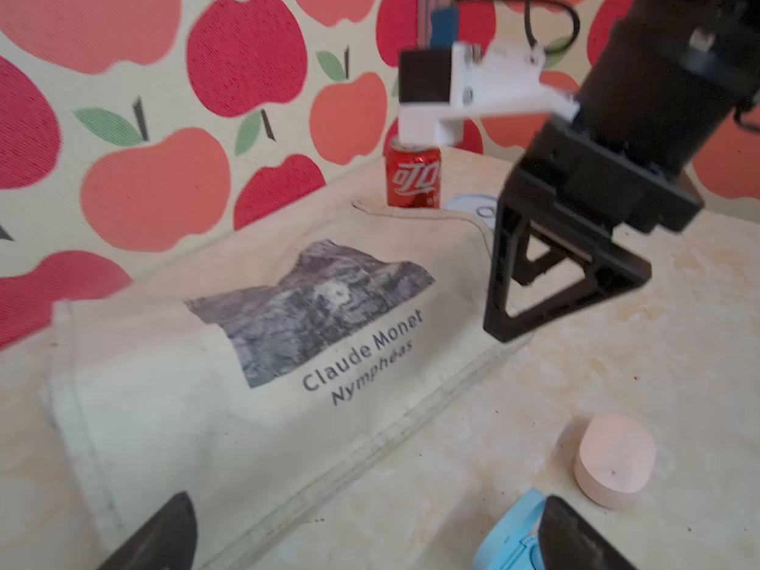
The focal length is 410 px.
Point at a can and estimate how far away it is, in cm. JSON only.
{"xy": [413, 162], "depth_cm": 44.7}
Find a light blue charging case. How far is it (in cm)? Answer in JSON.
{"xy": [506, 557], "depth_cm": 22.4}
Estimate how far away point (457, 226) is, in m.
0.389
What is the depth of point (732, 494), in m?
0.265
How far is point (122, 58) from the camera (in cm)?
44.9
